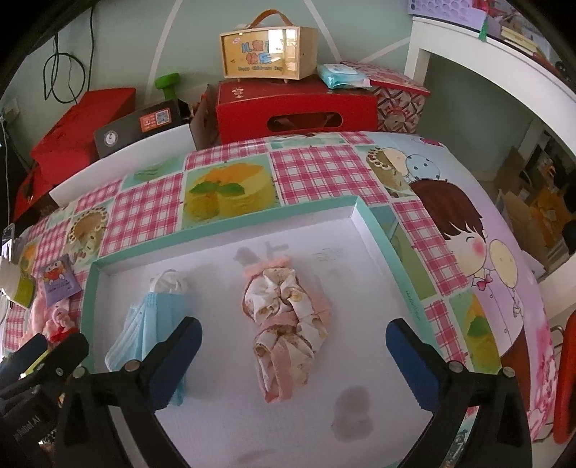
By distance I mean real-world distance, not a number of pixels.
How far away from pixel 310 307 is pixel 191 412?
0.13m

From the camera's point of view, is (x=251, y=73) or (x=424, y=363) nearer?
(x=424, y=363)

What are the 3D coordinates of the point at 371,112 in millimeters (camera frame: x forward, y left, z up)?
(376, -167, 299)

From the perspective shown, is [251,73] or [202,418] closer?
[202,418]

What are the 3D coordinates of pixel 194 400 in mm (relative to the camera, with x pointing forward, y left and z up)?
(132, 76, -114)

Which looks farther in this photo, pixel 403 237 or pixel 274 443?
pixel 403 237

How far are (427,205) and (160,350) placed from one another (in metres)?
0.29

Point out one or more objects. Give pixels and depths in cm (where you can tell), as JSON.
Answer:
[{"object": "blue face mask", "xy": [147, 324], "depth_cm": 13.2}, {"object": "wooden handled case", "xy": [268, 50]}]

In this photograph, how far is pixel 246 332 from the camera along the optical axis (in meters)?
0.16

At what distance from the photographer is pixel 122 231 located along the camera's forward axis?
0.728 ft

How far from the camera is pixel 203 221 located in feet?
0.74

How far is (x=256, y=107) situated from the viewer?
334 mm

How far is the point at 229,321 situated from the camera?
0.17 m

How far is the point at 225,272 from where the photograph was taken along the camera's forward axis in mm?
191

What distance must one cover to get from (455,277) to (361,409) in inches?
6.25

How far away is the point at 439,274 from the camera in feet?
0.62

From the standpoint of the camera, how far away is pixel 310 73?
382 millimetres

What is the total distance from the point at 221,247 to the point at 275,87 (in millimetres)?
373
